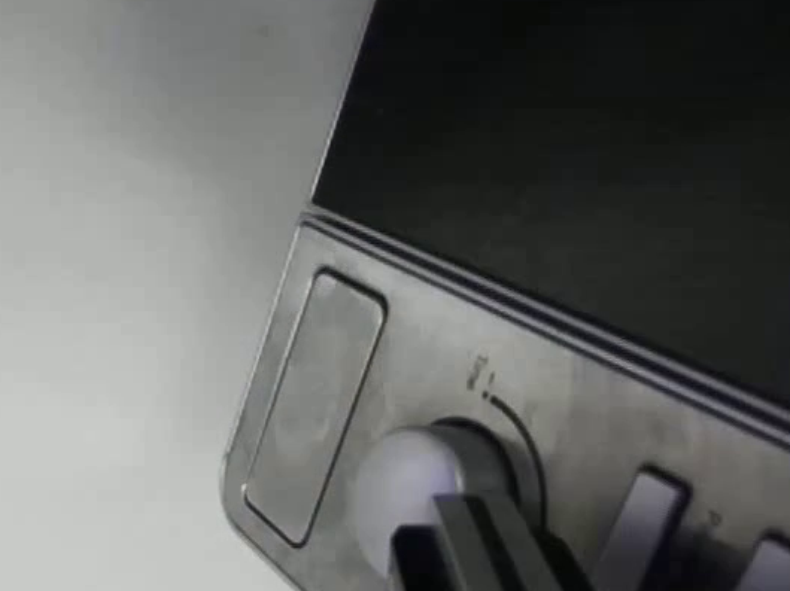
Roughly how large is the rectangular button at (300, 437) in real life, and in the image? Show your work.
True size ≈ 5.9 cm
Opposite edges: (270, 524), (353, 285)
Size in pixels = √((353 - 270)² + (524 - 285)²) = 253 px
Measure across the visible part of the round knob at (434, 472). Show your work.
True size ≈ 3.2 cm
Opposite edges: (352, 525), (491, 437)
Size in pixels = √((491 - 352)² + (525 - 437)²) = 165 px
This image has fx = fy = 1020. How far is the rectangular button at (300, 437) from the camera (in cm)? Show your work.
Distance = focal length · true size / size in pixels = 1020 · 5.9 / 253 = 23.8 cm
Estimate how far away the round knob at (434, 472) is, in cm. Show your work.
Distance = focal length · true size / size in pixels = 1020 · 3.2 / 165 = 19.8 cm
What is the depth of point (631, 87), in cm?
17.3
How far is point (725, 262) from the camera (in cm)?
15.6
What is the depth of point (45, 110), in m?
0.208
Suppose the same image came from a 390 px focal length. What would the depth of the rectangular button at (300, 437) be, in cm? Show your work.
Distance = focal length · true size / size in pixels = 390 · 5.9 / 253 = 9.1 cm
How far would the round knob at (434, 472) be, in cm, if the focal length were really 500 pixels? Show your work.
Distance = focal length · true size / size in pixels = 500 · 3.2 / 165 = 9.7 cm
